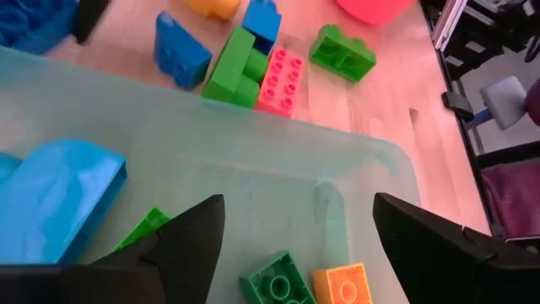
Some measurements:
camera range to the orange brick seen at <342, 283> (millimeters):
185
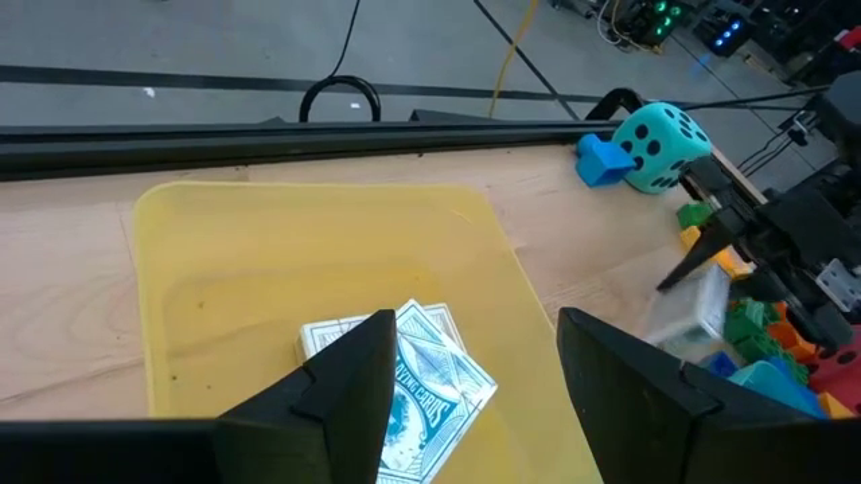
camera range to the yellow tray seen at <269, 230> (millimeters):
233
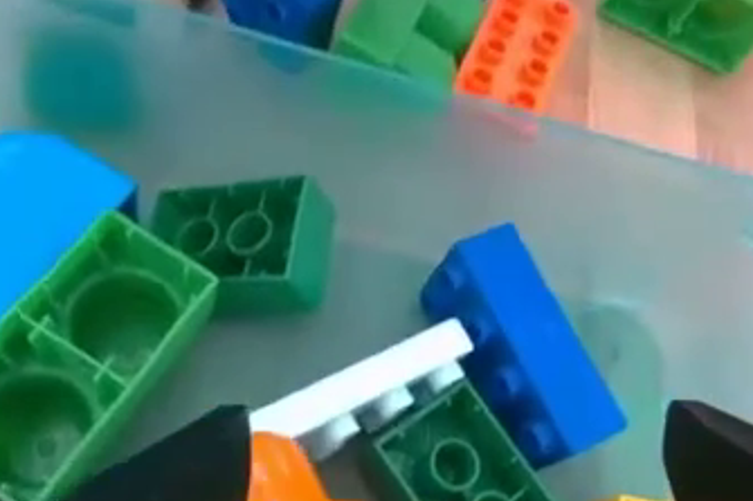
camera range to the light green brick seen at <66, 358> (millimeters):
157
